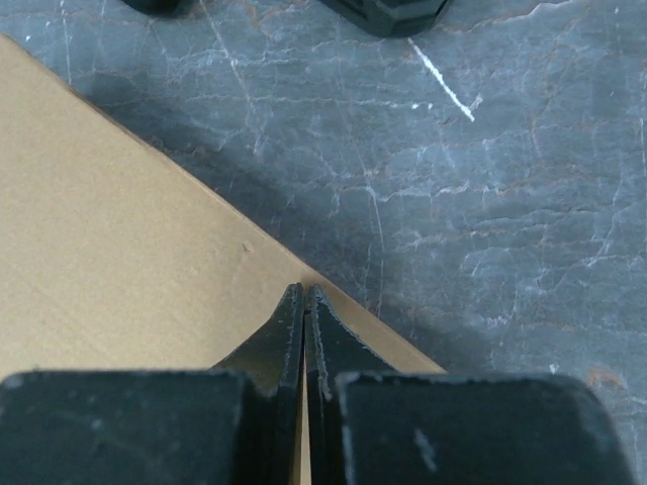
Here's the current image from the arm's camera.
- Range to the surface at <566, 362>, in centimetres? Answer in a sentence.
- The camera is separated from the surface at <566, 362> by 20.5 cm.
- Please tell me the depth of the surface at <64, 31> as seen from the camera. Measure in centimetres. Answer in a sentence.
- The distance from the camera to the surface at <64, 31> is 21.4 cm.
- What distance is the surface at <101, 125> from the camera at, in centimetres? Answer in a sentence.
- The distance from the camera to the surface at <101, 125> is 15.6 cm.
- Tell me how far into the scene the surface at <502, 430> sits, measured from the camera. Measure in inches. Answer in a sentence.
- The range from the camera to the surface at <502, 430> is 1.2 in.
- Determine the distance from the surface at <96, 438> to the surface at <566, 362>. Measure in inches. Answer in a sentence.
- The straight-line distance between the surface at <96, 438> and the surface at <566, 362> is 8.7 in.
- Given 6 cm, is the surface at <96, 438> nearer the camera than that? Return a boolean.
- True
